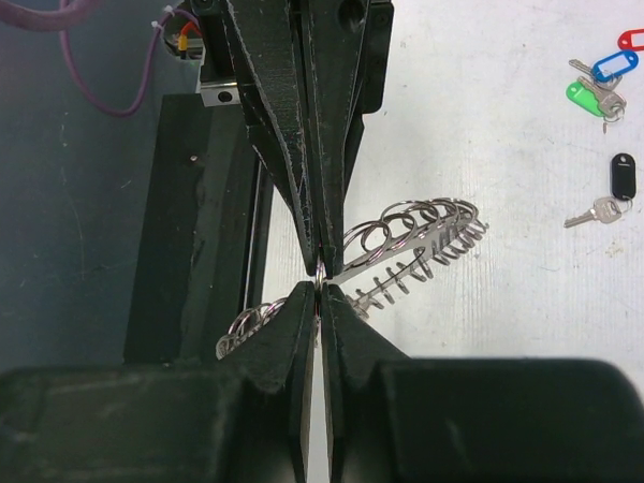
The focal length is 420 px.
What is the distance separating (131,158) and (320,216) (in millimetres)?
469

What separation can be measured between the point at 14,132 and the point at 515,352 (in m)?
0.681

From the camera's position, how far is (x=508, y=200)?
1.410 ft

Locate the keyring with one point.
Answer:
(413,238)

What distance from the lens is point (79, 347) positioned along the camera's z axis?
1.620ft

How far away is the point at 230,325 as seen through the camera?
463 millimetres

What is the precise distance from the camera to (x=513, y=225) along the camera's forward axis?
424mm

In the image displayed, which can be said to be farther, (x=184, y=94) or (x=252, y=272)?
(x=184, y=94)

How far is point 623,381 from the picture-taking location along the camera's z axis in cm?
3.3

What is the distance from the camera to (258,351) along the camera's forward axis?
0.086 metres

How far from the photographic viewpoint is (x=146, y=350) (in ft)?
1.559

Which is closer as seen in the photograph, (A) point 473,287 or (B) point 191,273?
(A) point 473,287

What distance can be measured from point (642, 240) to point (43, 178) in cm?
69.4

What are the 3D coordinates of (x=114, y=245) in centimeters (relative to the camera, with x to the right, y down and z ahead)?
(-25.1, 0.5, 51.0)

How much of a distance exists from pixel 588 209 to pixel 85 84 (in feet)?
2.067

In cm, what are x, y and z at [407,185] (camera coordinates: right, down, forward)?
(9.2, -6.1, 45.4)

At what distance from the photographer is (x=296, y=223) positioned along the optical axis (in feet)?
0.482
